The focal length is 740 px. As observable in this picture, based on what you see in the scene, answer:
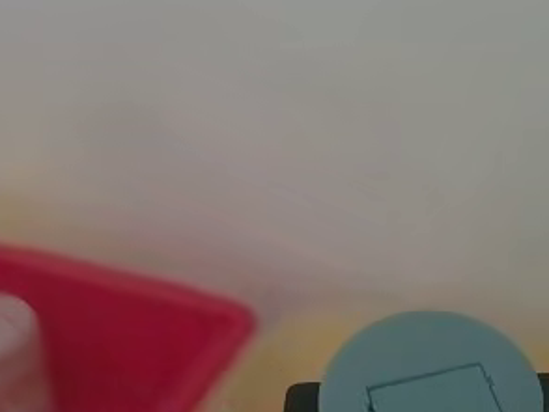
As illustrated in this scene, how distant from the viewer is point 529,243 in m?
0.337

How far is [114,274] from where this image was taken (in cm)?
39.0

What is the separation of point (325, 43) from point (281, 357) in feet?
0.476

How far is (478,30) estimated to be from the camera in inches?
11.86

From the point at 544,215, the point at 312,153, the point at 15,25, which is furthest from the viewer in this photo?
the point at 15,25

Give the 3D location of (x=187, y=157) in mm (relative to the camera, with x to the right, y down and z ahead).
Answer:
(-45, -25, 410)

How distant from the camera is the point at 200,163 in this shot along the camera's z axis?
1.335 ft

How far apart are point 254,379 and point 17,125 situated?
0.741 ft

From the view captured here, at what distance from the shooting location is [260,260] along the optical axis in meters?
0.420

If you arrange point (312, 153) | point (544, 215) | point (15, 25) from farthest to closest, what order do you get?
point (15, 25) → point (312, 153) → point (544, 215)

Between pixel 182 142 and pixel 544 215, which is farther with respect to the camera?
pixel 182 142

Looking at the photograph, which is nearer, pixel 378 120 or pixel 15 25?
pixel 378 120

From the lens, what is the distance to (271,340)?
335 mm

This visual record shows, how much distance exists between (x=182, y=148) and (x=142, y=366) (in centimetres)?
11.7

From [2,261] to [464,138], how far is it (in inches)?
9.73

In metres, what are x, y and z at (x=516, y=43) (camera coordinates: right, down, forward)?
(0.100, -0.068, 0.296)

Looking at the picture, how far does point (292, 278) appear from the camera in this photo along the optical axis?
1.365 ft

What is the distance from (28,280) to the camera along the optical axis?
1.330ft

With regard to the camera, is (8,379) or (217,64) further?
(217,64)

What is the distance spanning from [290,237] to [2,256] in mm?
149

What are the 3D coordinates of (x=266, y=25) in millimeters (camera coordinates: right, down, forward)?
(-3, -83, 349)

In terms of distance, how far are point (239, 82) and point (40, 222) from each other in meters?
0.189

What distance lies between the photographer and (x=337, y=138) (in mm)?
360
